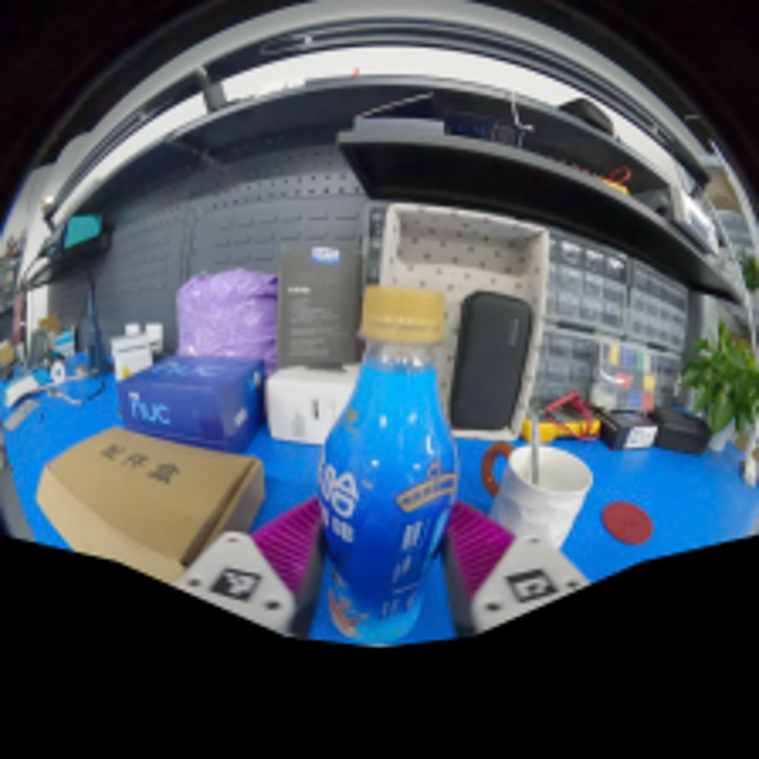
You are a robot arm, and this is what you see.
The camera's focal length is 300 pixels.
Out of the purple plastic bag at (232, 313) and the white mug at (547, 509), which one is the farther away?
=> The purple plastic bag sits farther back.
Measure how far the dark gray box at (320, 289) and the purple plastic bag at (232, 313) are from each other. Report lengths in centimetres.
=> Roughly 16.3 centimetres.
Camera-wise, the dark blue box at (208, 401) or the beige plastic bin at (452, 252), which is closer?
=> That would be the dark blue box.
